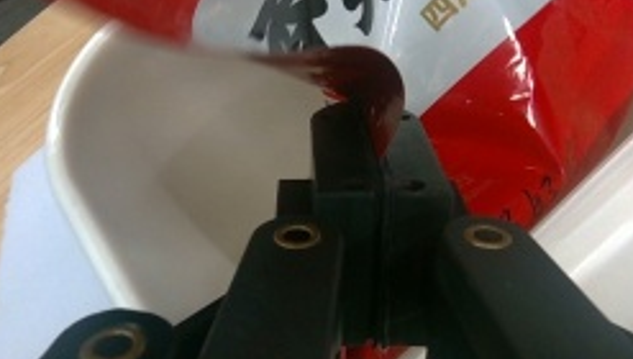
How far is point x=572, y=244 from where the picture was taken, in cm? It's roughly 14.9 cm from the lens.
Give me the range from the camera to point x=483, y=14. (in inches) It's roughly 3.5 in from the lens.
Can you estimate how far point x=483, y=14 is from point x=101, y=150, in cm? Close to 7.0 cm.
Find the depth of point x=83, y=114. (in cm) Somewhere near 9.8 cm.
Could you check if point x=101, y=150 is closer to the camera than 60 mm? No.
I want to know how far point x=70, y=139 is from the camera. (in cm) I'd say 9.4 cm.
